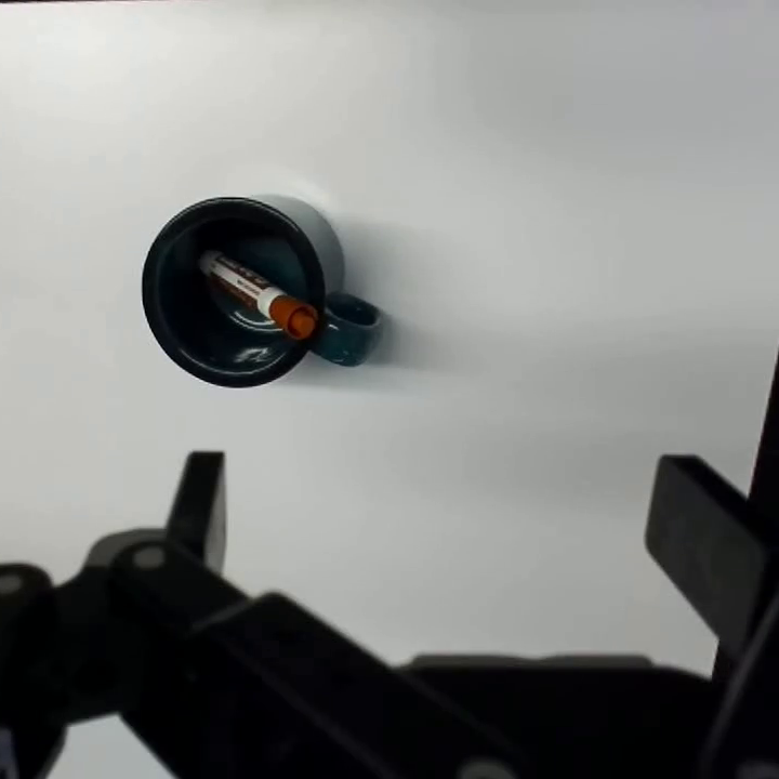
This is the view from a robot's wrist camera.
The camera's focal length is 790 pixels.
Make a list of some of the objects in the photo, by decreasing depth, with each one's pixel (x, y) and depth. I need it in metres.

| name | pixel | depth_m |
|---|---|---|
| dark teal mug | [206, 331] | 0.463 |
| orange marker | [298, 319] | 0.402 |

